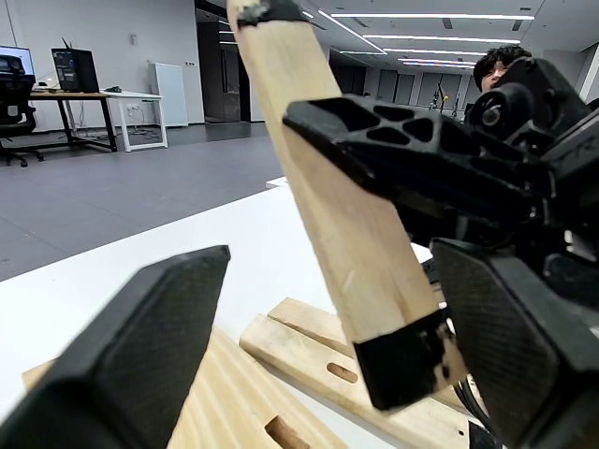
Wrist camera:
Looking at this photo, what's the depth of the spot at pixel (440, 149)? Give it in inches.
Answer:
3.5in.
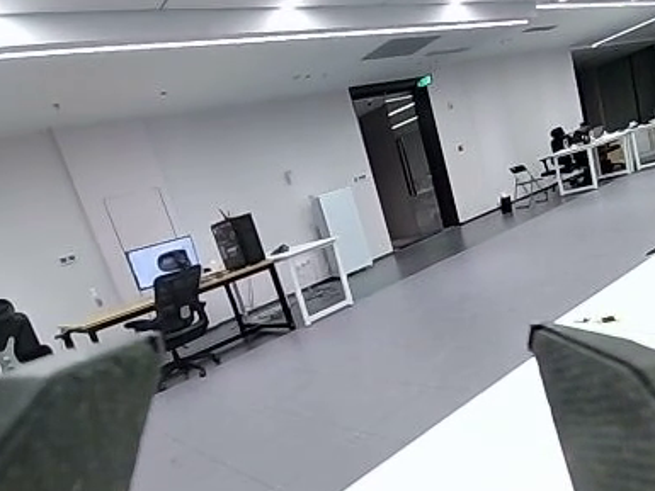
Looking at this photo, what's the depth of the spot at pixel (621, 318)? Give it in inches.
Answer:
28.2in.
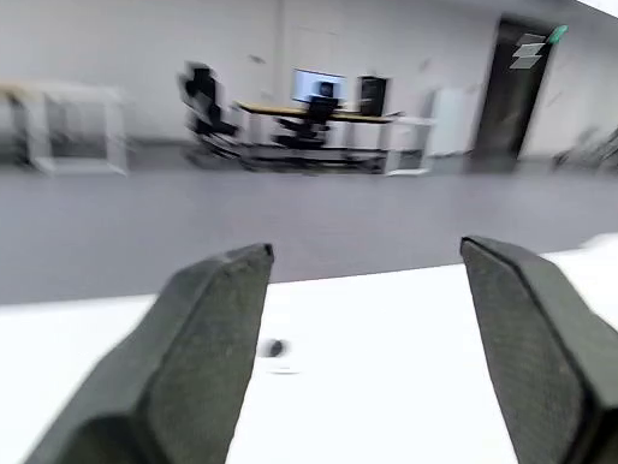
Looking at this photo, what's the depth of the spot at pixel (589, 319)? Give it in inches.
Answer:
2.2in.
